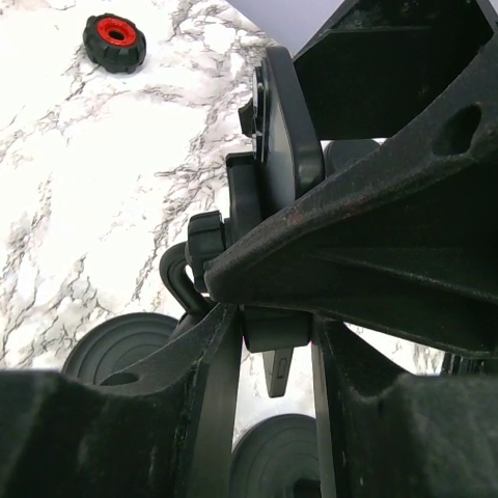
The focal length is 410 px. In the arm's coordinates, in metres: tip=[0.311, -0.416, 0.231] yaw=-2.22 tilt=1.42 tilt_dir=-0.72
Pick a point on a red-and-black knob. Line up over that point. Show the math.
Red-and-black knob: pixel (113, 42)
Spot straight below the gripper: (169, 402)
Gap right in the picture ≈ -0.112 m
Gap up in the picture ≈ 0.319 m
Picture right, in the arm's axes = (cos(yaw), sin(yaw)) = (cos(-2.22), sin(-2.22)) = (-0.605, -0.797)
Picture up, in the arm's axes = (-sin(yaw), cos(yaw)) = (0.797, -0.605)
Move = gap right × picture right + gap up × picture up = -0.112 × (-0.605, -0.797) + 0.319 × (0.797, -0.605) = (0.322, -0.104) m
Goal = tip + move = (0.311, -0.416) + (0.322, -0.104) = (0.633, -0.520) m
Length of the move = √(0.322² + (-0.104)²) = 0.338 m
Lined up before moving (within 0.02 m)? 0.338 ≥ 0.02, so no
